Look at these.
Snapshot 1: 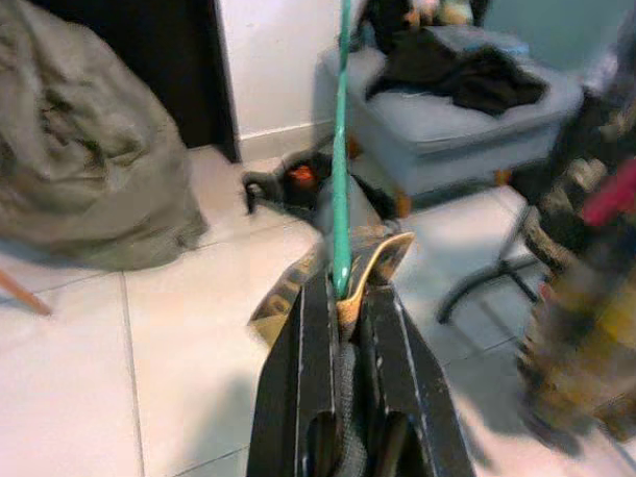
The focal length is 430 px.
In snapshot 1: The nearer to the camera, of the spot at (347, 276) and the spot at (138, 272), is the spot at (347, 276).
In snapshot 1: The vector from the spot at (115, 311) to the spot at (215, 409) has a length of 351 millimeters.
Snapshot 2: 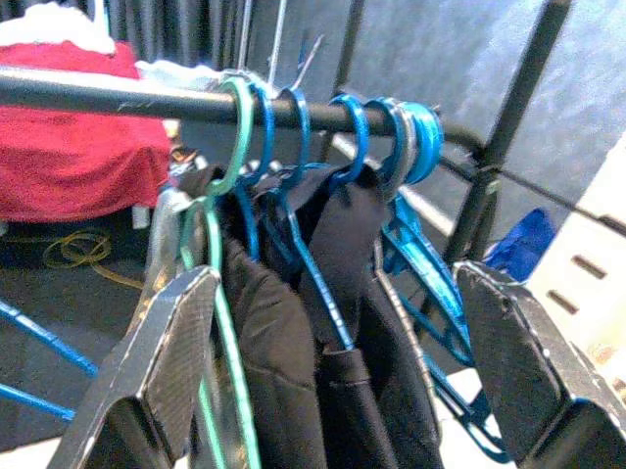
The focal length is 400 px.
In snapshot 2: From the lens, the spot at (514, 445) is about 80 millimeters away.
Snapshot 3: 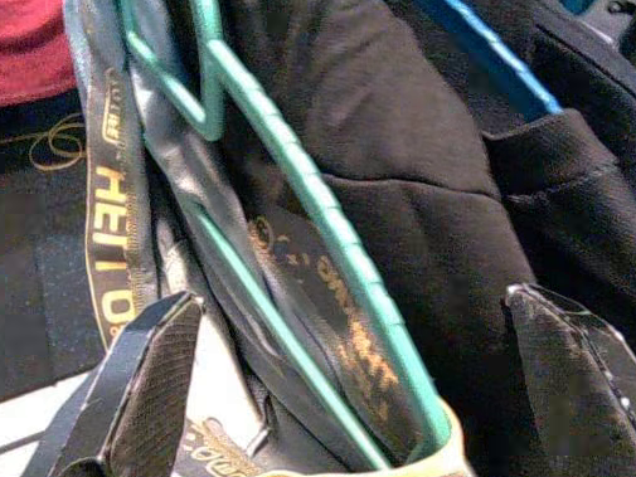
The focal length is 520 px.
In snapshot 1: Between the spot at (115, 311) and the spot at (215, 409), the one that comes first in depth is the spot at (215, 409).
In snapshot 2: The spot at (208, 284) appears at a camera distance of 107 millimeters.
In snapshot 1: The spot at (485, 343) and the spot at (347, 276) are 1018 millimeters apart.
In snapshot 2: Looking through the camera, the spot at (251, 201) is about 277 millimeters away.
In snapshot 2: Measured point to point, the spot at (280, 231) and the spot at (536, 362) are 224 millimeters apart.
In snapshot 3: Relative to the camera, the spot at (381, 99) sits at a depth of 124 millimeters.
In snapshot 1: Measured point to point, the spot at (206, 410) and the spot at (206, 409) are 2 millimeters apart.
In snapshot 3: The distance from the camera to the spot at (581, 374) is 79 millimeters.
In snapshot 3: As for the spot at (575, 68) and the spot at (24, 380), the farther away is the spot at (24, 380).
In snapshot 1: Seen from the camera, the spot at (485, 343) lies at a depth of 1002 millimeters.
